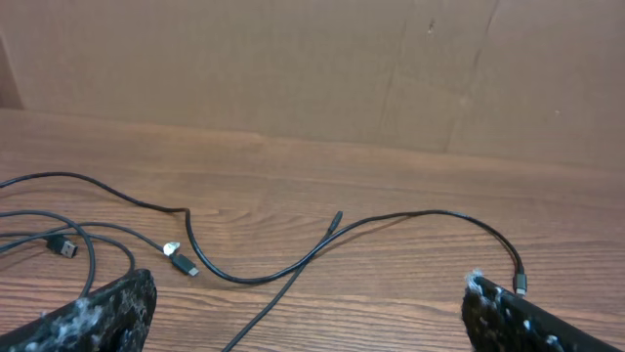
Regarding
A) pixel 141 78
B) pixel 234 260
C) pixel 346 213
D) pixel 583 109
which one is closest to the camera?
pixel 234 260

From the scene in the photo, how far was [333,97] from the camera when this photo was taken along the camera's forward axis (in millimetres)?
585

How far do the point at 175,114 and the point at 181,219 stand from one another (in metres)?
0.29

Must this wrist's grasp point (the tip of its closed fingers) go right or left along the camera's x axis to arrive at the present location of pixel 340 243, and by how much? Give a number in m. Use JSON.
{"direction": "right", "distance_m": 0.032}

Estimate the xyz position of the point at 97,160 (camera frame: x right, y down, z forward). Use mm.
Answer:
(-317, -23, 461)

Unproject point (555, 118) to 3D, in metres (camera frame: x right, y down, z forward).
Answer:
(0.476, -0.114, 0.618)

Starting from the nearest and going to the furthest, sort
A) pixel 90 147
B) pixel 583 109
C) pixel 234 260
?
1. pixel 234 260
2. pixel 90 147
3. pixel 583 109

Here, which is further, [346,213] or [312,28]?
[312,28]

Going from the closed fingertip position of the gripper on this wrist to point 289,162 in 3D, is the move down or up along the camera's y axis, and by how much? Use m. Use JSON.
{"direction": "up", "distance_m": 0.057}

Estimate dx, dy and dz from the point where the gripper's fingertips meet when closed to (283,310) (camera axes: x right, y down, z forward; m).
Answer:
(-0.025, 0.085, 0.187)

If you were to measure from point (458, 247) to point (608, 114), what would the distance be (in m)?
0.51

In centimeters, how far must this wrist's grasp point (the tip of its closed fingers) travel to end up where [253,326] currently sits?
20.0

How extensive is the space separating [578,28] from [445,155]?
0.30 metres

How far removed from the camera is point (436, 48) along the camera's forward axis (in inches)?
21.66

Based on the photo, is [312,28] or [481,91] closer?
[312,28]

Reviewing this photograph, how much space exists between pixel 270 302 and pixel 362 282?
96mm

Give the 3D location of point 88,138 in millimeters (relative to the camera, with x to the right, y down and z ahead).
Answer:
(-370, -63, 517)

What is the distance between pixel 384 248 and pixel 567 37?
1.700 ft

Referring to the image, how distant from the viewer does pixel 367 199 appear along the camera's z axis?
456 mm

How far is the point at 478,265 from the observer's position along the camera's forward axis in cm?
36.4

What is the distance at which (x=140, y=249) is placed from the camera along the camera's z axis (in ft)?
1.06

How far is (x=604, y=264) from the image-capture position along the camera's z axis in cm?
39.2

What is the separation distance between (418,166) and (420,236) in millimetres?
202

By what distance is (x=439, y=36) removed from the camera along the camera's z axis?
1.775 ft

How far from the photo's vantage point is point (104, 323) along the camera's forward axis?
0.07 m

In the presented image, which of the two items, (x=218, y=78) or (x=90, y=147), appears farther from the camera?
(x=218, y=78)

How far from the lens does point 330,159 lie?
55.2 centimetres
